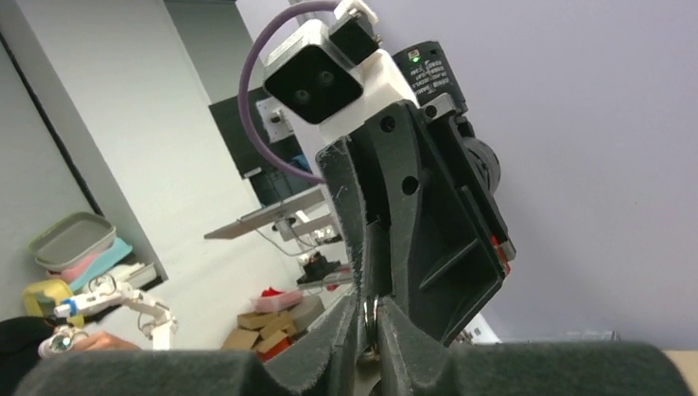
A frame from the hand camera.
The surface at column 582, row 145 appears at a camera distance of 0.56 m.
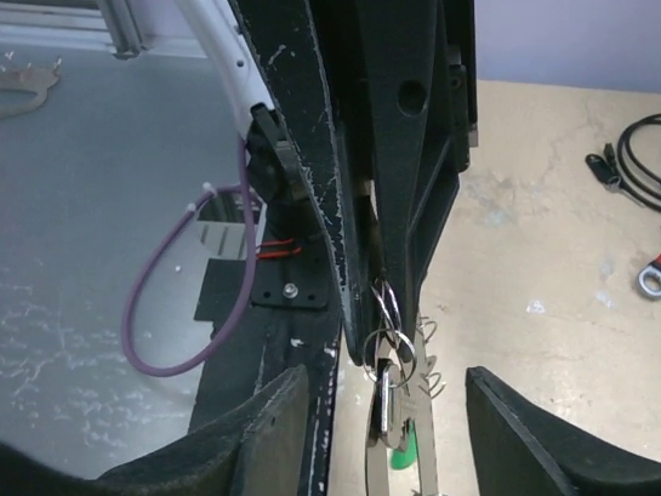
The surface at column 355, row 51 appears at a camera distance of 0.15 m.
